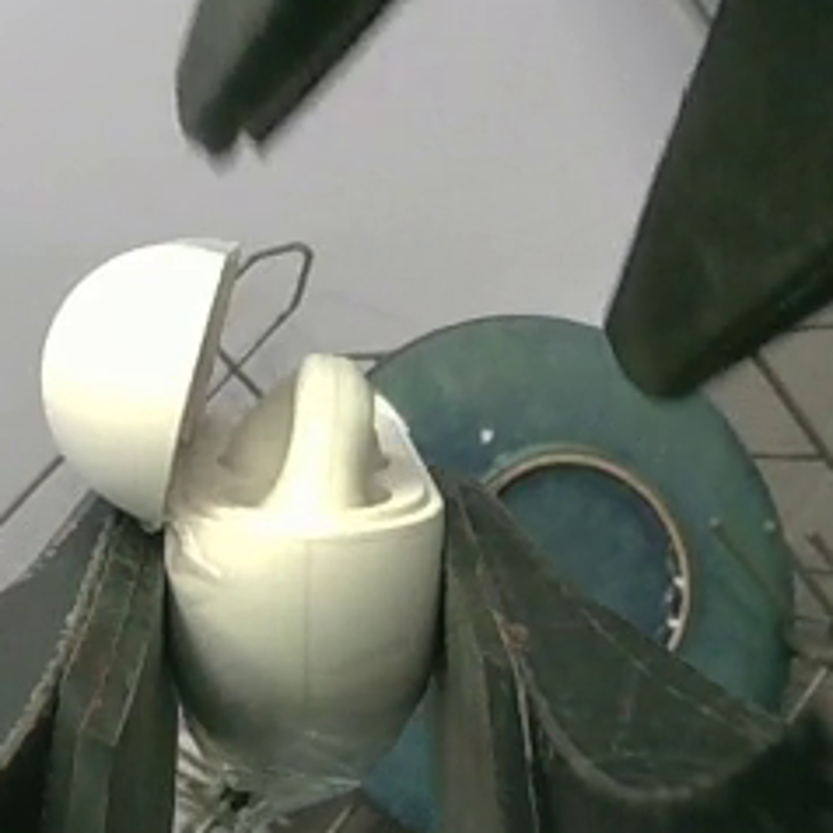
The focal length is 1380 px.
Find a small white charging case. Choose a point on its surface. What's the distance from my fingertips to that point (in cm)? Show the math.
Where the fingertips would meet: pixel (305, 501), depth ~ 14.9 cm
Small white charging case: pixel (299, 516), depth ~ 10.7 cm
Ahead = object depth - fingertip depth = 10.7 - 14.9 = -4.2 cm
Right of the fingertips ~ 0.0 cm
Down from the fingertips ~ -0.4 cm
Distance = sqrt(ahead**2 + right**2 + down**2) = sqrt((-4.2)**2 + 0.0**2 + (-0.4)**2) = 4.2 cm
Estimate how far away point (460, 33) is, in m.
0.87
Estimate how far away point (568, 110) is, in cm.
91.2
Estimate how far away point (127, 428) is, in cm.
11.0
